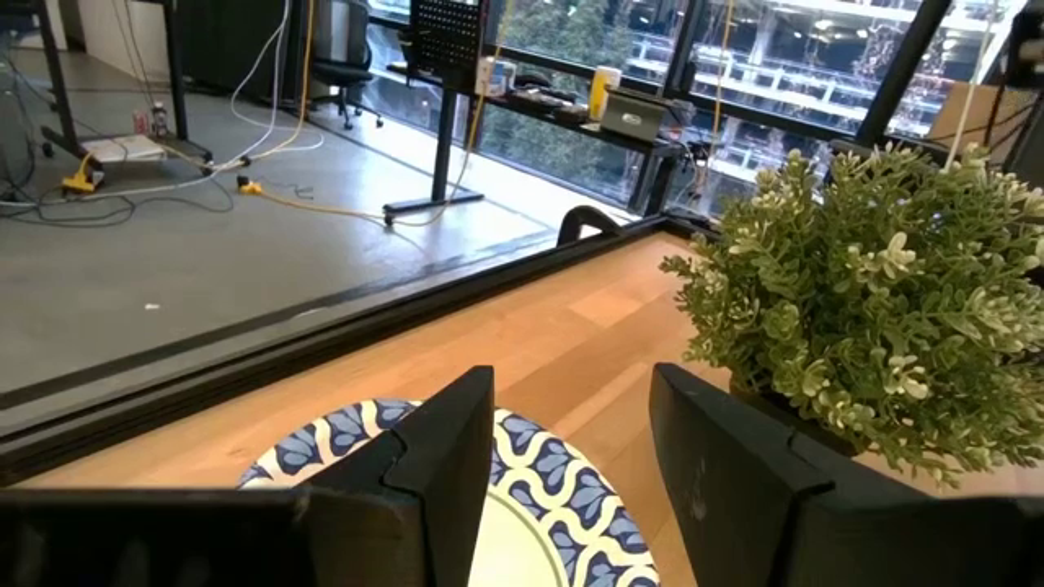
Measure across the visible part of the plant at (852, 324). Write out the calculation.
Real size ~ 13.7 cm
Edge pixels: (852, 155), (852, 442)
Apparent size = 442 - 155 = 287 px
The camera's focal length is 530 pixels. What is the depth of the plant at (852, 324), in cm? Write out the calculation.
Depth = focal length * real size / apparent size = 530 * 13.7 / 287 = 25.3 cm
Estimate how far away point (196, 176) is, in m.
2.674
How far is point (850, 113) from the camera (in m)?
2.670
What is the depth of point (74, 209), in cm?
213.6
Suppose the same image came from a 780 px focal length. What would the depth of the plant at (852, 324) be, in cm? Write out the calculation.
Depth = focal length * real size / apparent size = 780 * 13.7 / 287 = 37.2 cm
